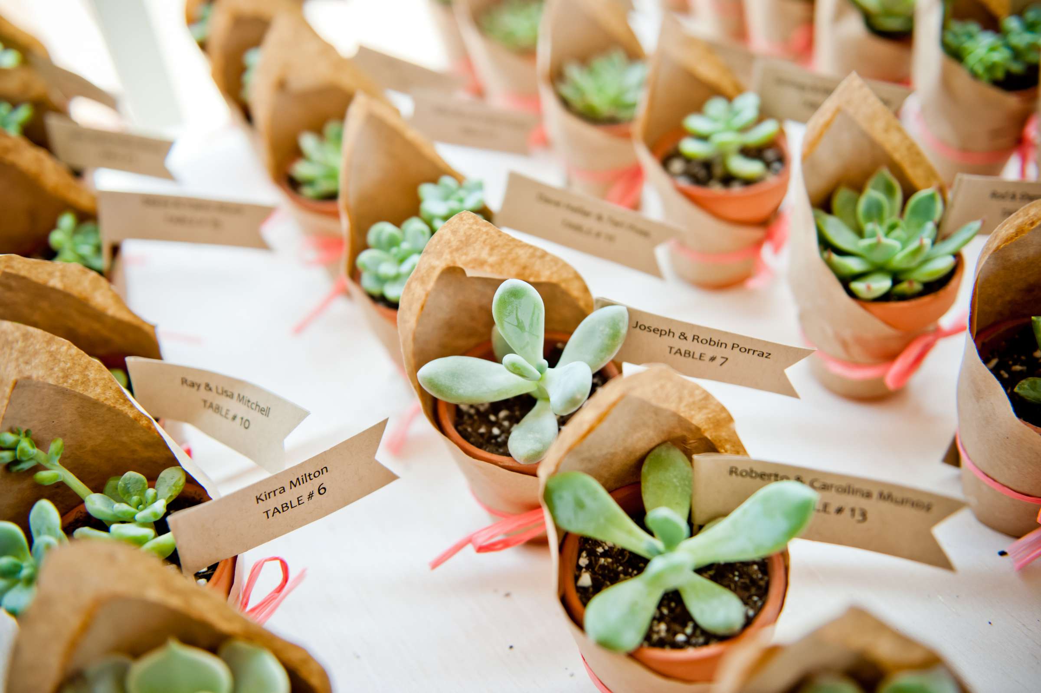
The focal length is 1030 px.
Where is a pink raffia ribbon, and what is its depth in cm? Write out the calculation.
Location: (899, 364)
Edges: (835, 374), (966, 328)
Apparent span = sqrt((966 - 835)^2 + (374 - 328)^2) = 139 px
True span ≈ 4.9 cm
Depth = focal length * true span / apparent span = 1030 * 4.9 / 139 = 36.3 cm
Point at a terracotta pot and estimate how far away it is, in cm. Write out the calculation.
Location: (663, 657)
Edges: (561, 561), (751, 636)
Apparent span = sqrt((751 - 561)^2 + (636 - 561)^2) = 204 px
True span ≈ 5.3 cm
Depth = focal length * true span / apparent span = 1030 * 5.3 / 204 = 26.8 cm
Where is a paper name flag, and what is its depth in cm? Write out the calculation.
Location: (835, 506)
Edges: (695, 474), (933, 526)
Apparent span = sqrt((933 - 695)^2 + (526 - 474)^2) = 244 px
True span ≈ 6.6 cm
Depth = focal length * true span / apparent span = 1030 * 6.6 / 244 = 27.9 cm
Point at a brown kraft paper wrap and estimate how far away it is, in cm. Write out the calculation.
Location: (823, 169)
Edges: (842, 394), (855, 75)
Apparent span = sqrt((855 - 842)^2 + (394 - 75)^2) = 319 px
True span ≈ 11.5 cm
Depth = focal length * true span / apparent span = 1030 * 11.5 / 319 = 37.1 cm
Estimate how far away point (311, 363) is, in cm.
43.7
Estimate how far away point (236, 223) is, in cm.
41.9
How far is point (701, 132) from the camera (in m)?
0.420
